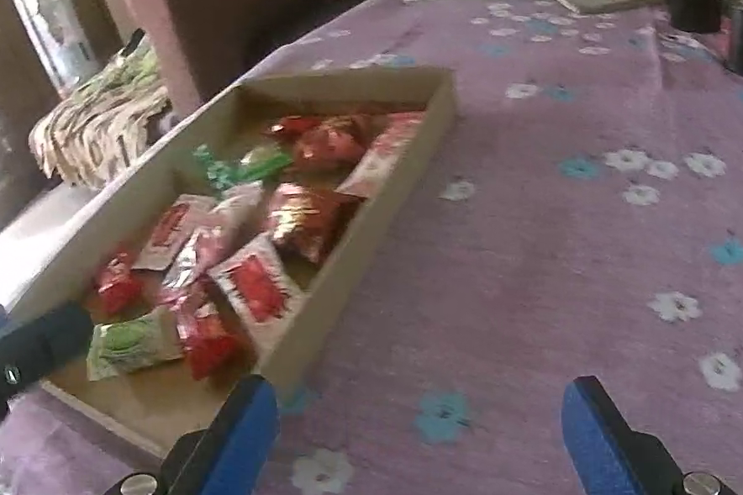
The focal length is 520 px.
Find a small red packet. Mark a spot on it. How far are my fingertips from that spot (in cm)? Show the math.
Where the fingertips would meet: pixel (419, 389), depth ≈ 12.9 cm
Small red packet: pixel (264, 296), depth ≈ 24.3 cm
Ahead = object depth - fingertip depth = 24.3 - 12.9 = 11.4 cm
Right of the fingertips ≈ -7.4 cm
Down from the fingertips ≈ -1.3 cm
Total distance = √(ahead² + right² + down²) = √(11.4² + (-7.4)² + (-1.3)²) = 13.7 cm
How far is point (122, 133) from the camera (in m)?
1.658
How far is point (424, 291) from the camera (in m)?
0.248
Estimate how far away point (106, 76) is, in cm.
215.0
